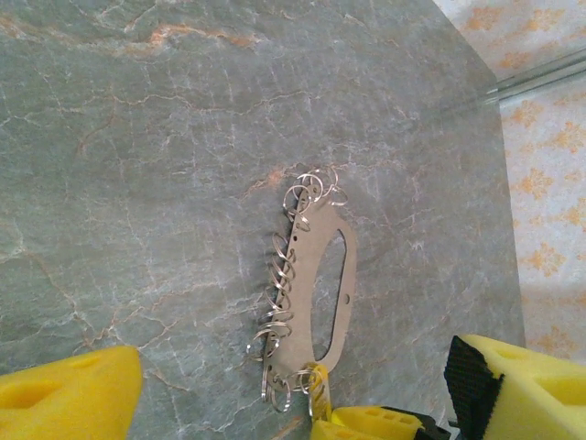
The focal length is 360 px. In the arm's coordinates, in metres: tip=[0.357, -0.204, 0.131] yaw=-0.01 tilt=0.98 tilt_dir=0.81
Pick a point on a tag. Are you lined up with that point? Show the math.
Tag: pixel (318, 379)
Where the gripper would land if lowered vertically: (123, 328)
Offset right in the picture ≈ 0.135 m
Offset up in the picture ≈ -0.044 m
Picture right, in the arm's axes = (cos(yaw), sin(yaw)) = (cos(-0.01), sin(-0.01)) = (1.000, -0.010)
Picture up, in the arm's axes = (-sin(yaw), cos(yaw)) = (0.010, 1.000)
Move = offset right × picture right + offset up × picture up = 0.135 × (1.000, -0.010) + (-0.044) × (0.010, 1.000) = (0.135, -0.045) m
New position = tip + move = (0.357, -0.204) + (0.135, -0.045) = (0.492, -0.249) m
Length of the move = √(0.135² + (-0.045)²) = 0.142 m
Lined up (within 0.02 m)? 0.142 ≥ 0.02, so no
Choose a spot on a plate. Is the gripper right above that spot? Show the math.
Plate: pixel (307, 303)
Where the gripper would land if lowered vertically: (123, 328)
Offset right in the picture ≈ 0.128 m
Offset up in the picture ≈ 0.009 m
Picture right, in the arm's axes = (cos(yaw), sin(yaw)) = (cos(-0.01), sin(-0.01)) = (1.000, -0.010)
Picture up, in the arm's axes = (-sin(yaw), cos(yaw)) = (0.010, 1.000)
Move = offset right × picture right + offset up × picture up = 0.128 × (1.000, -0.010) + 0.009 × (0.010, 1.000) = (0.128, 0.008) m
New position = tip + move = (0.357, -0.204) + (0.128, 0.008) = (0.485, -0.196) m
Length of the move = √(0.128² + 0.008²) = 0.128 m
Lined up (within 0.02 m)? 0.128 ≥ 0.02, so no
